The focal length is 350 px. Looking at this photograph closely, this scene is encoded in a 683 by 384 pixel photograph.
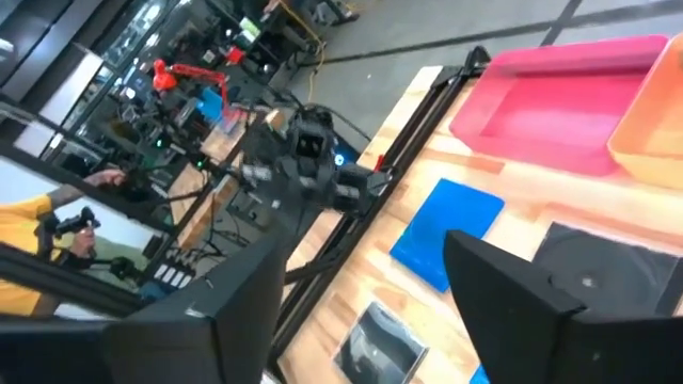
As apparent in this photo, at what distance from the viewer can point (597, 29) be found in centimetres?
166.2

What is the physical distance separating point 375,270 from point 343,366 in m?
0.171

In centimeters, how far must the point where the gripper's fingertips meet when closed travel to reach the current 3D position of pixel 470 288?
3.1

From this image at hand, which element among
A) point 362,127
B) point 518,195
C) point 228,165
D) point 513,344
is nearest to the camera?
point 513,344

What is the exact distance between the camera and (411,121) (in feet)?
2.610

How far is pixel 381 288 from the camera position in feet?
2.007

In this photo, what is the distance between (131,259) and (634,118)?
189.3 centimetres

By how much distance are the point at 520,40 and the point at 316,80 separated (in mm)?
2505

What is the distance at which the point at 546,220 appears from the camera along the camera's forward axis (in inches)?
18.59

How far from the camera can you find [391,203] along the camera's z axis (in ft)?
2.347

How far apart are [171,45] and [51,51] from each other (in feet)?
3.845

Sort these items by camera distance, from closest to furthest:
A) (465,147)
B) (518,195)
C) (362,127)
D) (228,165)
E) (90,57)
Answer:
(518,195) → (465,147) → (228,165) → (362,127) → (90,57)

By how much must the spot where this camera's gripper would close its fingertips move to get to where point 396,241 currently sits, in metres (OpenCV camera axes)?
(0.092, 0.077, 0.526)

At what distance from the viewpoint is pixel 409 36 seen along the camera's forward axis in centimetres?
300.9

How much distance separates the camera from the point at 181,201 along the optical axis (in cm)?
186.9

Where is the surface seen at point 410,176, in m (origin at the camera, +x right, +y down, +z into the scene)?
(0.145, -0.026, 0.721)

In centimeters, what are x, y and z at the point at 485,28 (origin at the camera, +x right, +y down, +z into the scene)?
(96.8, -107.6, 230.5)

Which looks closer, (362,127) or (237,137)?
(237,137)

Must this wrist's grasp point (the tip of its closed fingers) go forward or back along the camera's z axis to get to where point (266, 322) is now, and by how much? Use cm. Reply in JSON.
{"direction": "back", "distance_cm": 2.6}

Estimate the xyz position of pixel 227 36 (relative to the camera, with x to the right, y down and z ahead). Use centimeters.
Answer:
(-126.6, -171.9, 389.7)

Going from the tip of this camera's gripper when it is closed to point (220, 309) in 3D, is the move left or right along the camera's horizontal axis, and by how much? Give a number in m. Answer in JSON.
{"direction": "left", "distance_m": 0.031}

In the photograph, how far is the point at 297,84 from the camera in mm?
4502

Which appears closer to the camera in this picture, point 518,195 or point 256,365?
point 256,365

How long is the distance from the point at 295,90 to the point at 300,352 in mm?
4148

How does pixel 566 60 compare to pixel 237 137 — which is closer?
pixel 566 60

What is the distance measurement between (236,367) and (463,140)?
24.17 inches

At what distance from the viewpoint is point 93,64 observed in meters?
3.824
